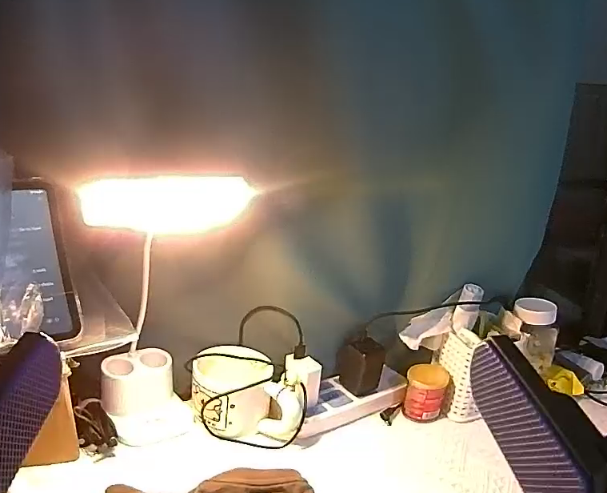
Who's closer to the camera, the red tin at pixel 427,391 or the tablet at pixel 41,246? Answer: the tablet
which is deeper the power strip at pixel 351,399 or the lit desk lamp at pixel 163,207 Answer: the power strip
Tell me if the mug at pixel 231,391 is nearer to the camera than 110 centimetres. Return a boolean. Answer: true
Compute the depth of the spot at pixel 145,300 in camera coordinates. Answer: 53.5 centimetres
Estimate how far from the lens the spot at pixel 346,384 is. Answer: 64.0 centimetres
Depth to the spot at pixel 21,199, please. Answer: 44.7 centimetres
Straight-line distance, the red tin at pixel 427,391 to the spot at pixel 21,199? Answer: 53.0 centimetres
Where along the depth axis is the spot at pixel 603,11, counting from the camera? Answer: 67.2 centimetres
